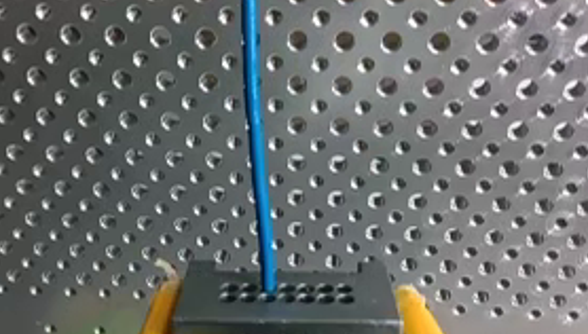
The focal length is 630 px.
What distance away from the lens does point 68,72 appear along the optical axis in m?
0.29

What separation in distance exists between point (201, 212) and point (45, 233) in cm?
8.8

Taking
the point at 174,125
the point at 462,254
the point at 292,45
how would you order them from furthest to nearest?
the point at 462,254 → the point at 174,125 → the point at 292,45

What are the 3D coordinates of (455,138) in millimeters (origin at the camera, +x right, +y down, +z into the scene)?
(75, -13, 298)

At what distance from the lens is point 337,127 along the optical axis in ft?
0.99

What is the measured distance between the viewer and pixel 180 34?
281 mm

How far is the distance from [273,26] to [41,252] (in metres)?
0.18

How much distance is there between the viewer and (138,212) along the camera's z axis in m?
0.33

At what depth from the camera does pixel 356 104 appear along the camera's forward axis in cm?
29.3

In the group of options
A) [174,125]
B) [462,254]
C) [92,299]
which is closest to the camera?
[174,125]

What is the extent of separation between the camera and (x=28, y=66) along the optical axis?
0.29 meters

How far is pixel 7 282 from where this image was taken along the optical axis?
1.180ft

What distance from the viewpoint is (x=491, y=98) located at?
0.29 metres

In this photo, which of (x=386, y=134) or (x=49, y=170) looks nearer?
(x=386, y=134)

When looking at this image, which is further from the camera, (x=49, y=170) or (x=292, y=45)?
(x=49, y=170)

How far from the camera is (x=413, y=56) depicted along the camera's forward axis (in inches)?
11.01

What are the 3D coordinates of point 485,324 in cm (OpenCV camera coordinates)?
(10.7, 8.8, 35.4)

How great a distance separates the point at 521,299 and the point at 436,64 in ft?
0.48

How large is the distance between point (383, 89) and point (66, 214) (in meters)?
0.18

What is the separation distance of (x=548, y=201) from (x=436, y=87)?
84mm

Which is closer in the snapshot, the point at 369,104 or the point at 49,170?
the point at 369,104

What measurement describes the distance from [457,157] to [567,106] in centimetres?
5.1

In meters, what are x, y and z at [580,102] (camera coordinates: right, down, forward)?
(0.126, -0.028, 0.286)
